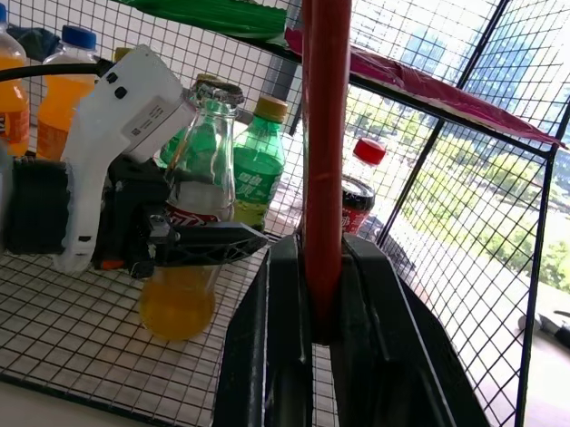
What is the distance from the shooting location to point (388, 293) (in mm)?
67

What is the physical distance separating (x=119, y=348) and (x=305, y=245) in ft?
0.691

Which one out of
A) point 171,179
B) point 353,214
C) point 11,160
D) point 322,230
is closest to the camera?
point 322,230

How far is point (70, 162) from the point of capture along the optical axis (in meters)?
0.174

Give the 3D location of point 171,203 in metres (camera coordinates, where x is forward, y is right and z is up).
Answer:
(0.237, -0.076, 0.006)

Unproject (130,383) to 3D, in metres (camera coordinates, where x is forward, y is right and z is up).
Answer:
(0.212, -0.093, -0.102)

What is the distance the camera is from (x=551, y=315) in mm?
462

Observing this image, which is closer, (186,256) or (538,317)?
(186,256)

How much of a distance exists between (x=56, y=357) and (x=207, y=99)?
0.182 metres

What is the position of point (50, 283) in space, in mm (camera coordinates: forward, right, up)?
(259, -172, -51)

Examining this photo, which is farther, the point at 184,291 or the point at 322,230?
the point at 184,291

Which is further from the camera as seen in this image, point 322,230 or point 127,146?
point 127,146

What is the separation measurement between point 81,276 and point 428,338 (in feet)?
0.925

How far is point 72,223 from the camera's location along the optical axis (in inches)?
6.72

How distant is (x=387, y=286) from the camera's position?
69 millimetres

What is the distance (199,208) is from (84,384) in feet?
0.402

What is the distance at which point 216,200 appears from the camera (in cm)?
24.4

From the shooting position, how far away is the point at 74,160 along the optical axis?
169 mm

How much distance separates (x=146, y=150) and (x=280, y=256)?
0.464ft

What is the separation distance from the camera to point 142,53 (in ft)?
0.550

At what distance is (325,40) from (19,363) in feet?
0.785

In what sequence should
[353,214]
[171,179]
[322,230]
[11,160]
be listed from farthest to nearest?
[353,214] > [171,179] > [11,160] > [322,230]

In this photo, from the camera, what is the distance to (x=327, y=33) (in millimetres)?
63
